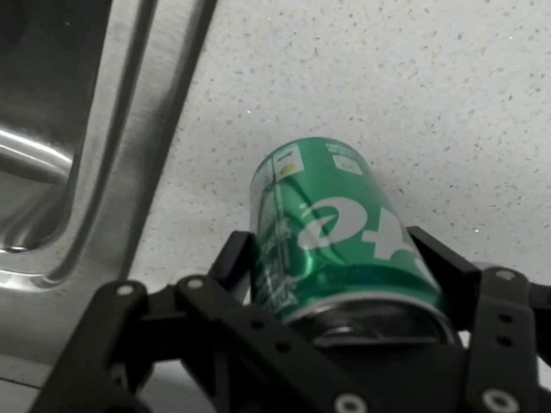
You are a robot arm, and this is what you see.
What is the depth value of point (343, 206) in millimetres?
137
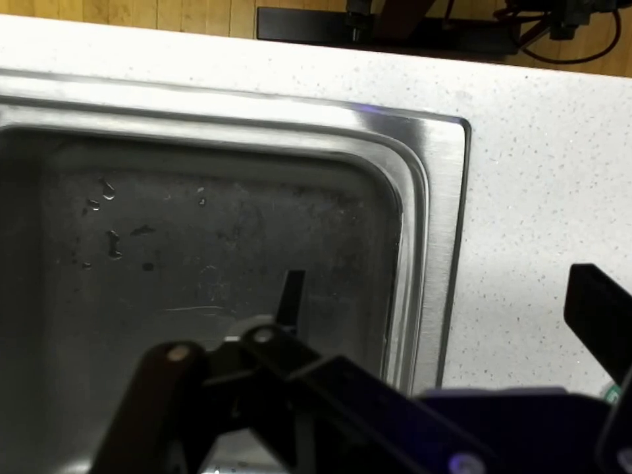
What is the depth value of point (568, 337) in millimetres?
407
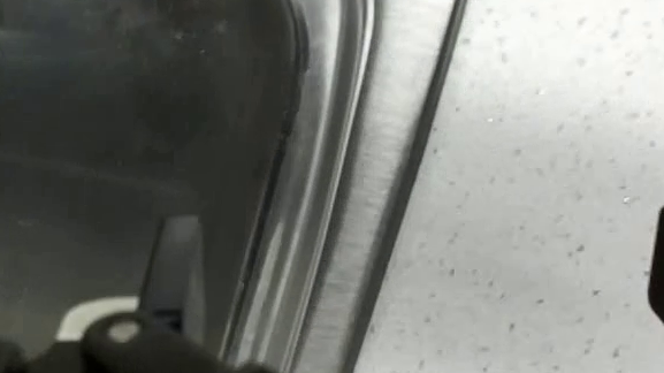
What is the depth value of point (254, 332) in millimetres?
336
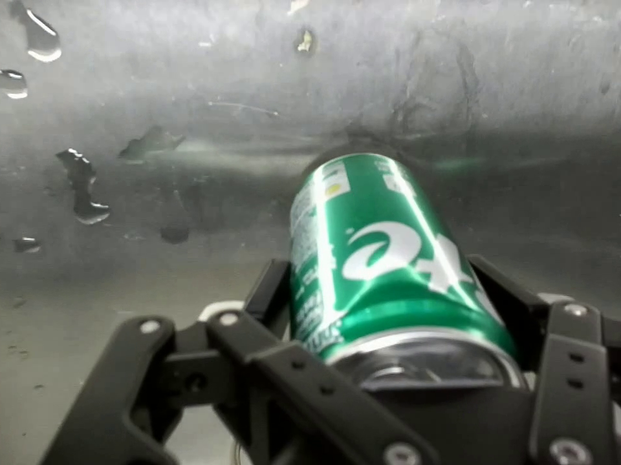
What is the depth value of point (313, 122) in millimetres?
191
